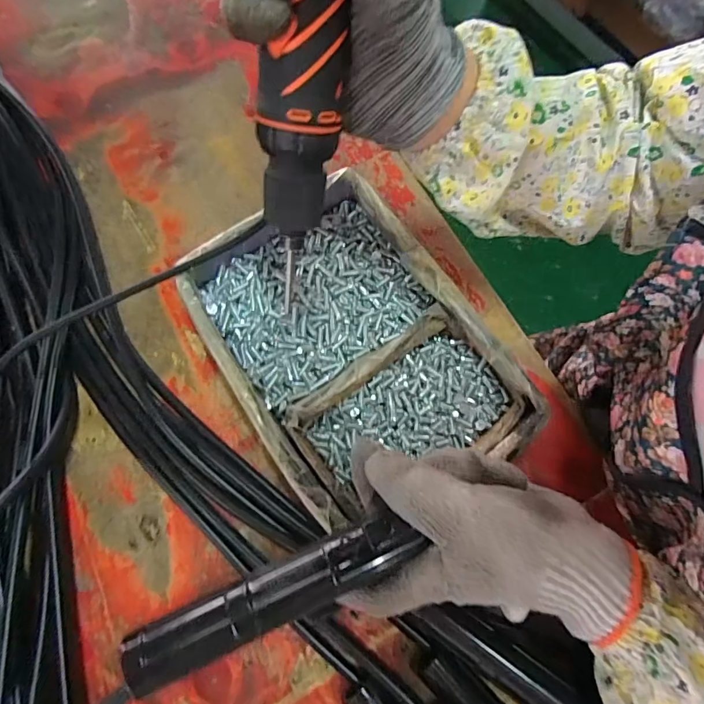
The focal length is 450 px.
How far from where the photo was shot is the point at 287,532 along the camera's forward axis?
323 millimetres

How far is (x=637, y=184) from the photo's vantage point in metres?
0.28

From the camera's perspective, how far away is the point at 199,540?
33.2 cm

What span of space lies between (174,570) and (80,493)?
0.09 meters

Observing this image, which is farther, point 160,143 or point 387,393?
point 160,143

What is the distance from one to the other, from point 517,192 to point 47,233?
390 mm

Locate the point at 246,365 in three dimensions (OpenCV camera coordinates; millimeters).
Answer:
(-80, 10, 338)

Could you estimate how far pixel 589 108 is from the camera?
260 mm

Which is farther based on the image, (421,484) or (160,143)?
(160,143)

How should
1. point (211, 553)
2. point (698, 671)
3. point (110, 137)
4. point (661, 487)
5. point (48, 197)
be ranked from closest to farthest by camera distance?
point (698, 671) → point (661, 487) → point (211, 553) → point (48, 197) → point (110, 137)

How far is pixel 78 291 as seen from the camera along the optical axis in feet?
1.26

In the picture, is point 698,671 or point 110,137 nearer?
point 698,671

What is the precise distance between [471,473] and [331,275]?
19.2 centimetres

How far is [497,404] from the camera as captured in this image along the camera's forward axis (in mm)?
335

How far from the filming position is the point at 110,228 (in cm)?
41.5

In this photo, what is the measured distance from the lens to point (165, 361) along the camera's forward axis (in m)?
0.38

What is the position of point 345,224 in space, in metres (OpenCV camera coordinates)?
(-0.005, -0.108, 0.381)

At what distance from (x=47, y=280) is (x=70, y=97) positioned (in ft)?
0.72

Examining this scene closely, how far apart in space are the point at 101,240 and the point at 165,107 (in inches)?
6.63

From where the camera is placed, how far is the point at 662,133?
26.0 cm

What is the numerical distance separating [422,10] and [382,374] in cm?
22.0

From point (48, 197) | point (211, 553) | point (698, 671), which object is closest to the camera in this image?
point (698, 671)

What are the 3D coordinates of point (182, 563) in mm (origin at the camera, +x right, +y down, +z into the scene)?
(-124, 154, 327)
